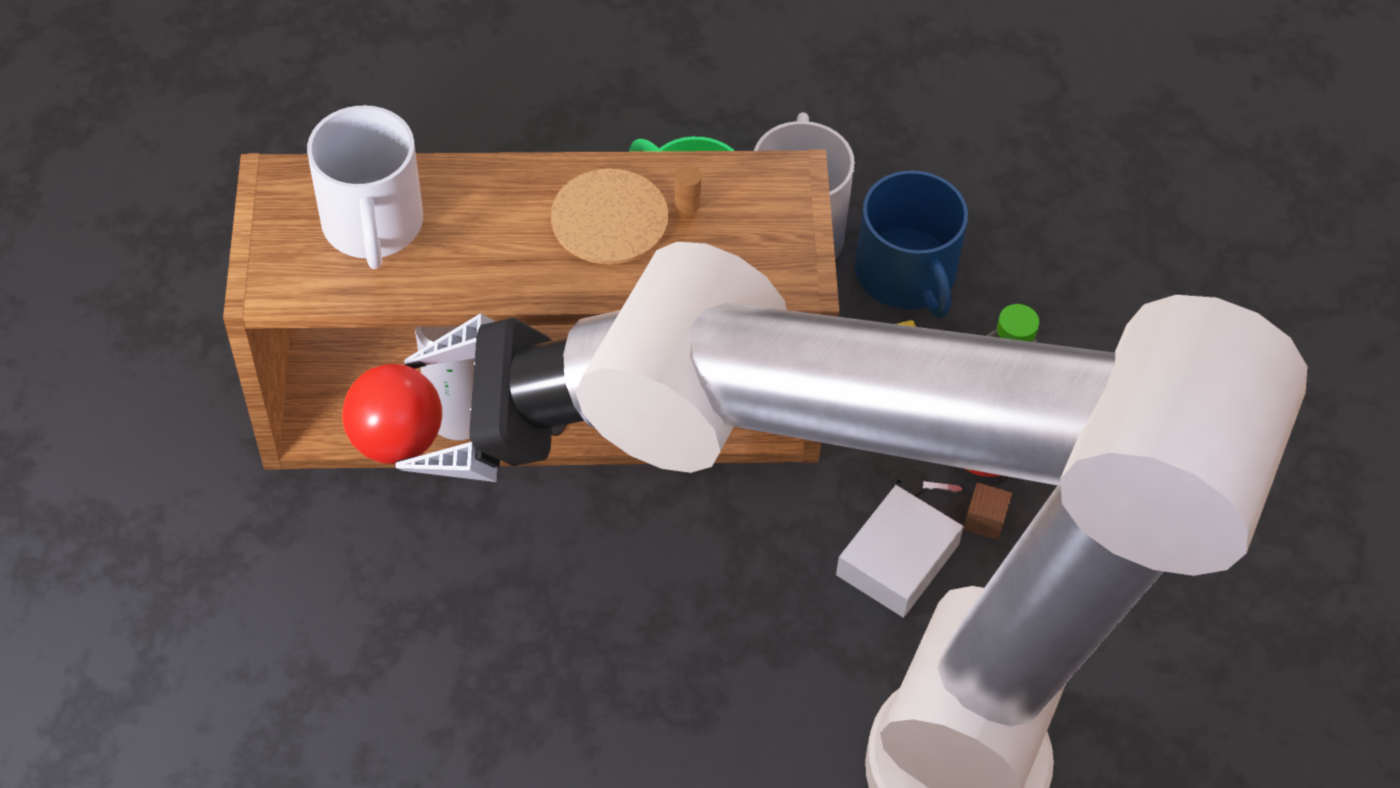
please estimate depth for the block at column 987, row 511
A: 5.7 feet
B: 10.3 feet
=> A
Looking at this photo, what's the depth of the coaster at column 609, row 216?
A: 9.9 feet
B: 3.0 feet
C: 5.4 feet
=> C
Quick one: the spot at column 588, row 399 or the spot at column 868, row 230, which is farther out from the camera?
A: the spot at column 868, row 230
B: the spot at column 588, row 399
=> A
If you measured straight from the block at column 987, row 511 to the mug at column 911, row 225 with a ruler, what would you get?
A: 1.4 feet
B: 1.0 feet
=> B
